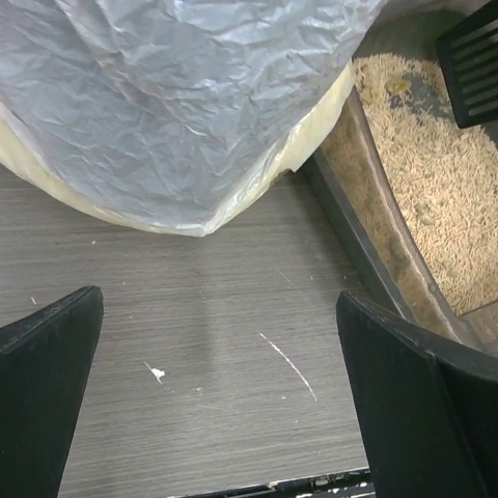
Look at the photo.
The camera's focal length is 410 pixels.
### With the gripper at the image centre, which of its sides is less likely to bump the crinkled white bag @ (154, 113), right or left?
(A) left
(B) right
(B)

### In standard image coordinates, is the x value of the crinkled white bag @ (154, 113) less than half the image width?
(A) yes
(B) no
(A)

